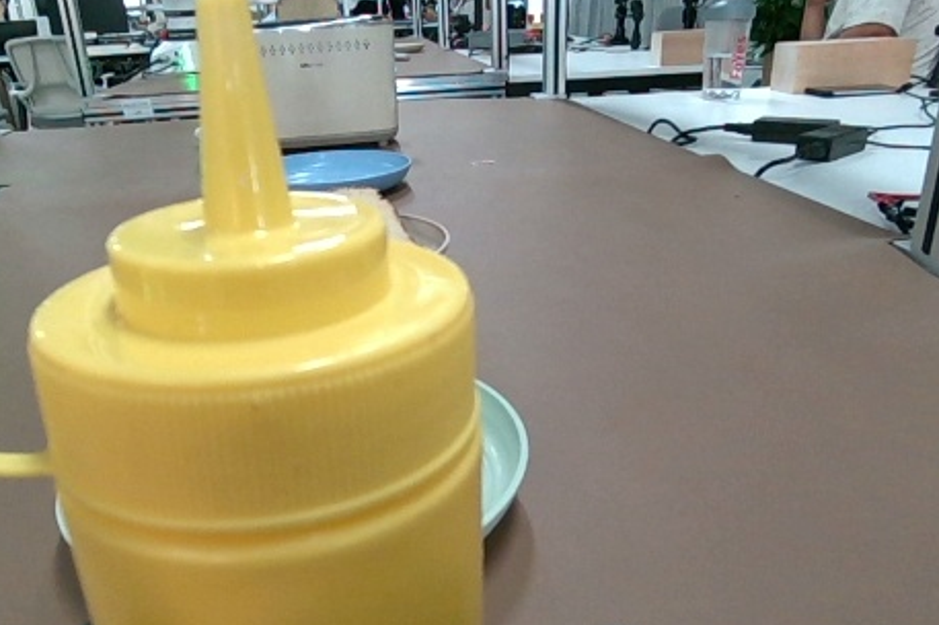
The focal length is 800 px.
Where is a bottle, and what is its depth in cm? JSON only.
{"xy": [259, 383], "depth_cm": 8.8}
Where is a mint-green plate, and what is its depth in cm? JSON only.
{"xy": [506, 455], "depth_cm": 34.8}
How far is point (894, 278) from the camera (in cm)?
57.9
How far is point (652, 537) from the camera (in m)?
0.319
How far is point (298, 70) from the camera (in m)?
1.131
